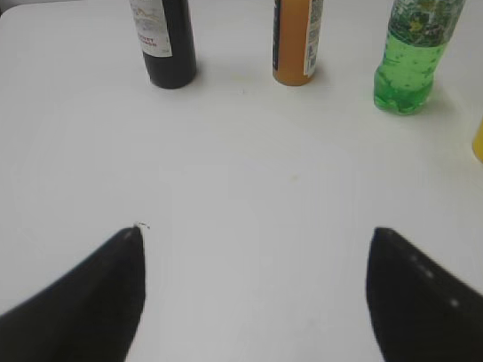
Q: Sliding the juice toward the dark bottle at (160, 17)? Push it right or left, as the camera sees it?
A: Left
Q: Would moving the gripper left in the camera's view bring it closer to the juice?
A: No
Q: In a left-right mirrored copy of this photo, which side shows the dark bottle at (160, 17), right or left?
A: Right
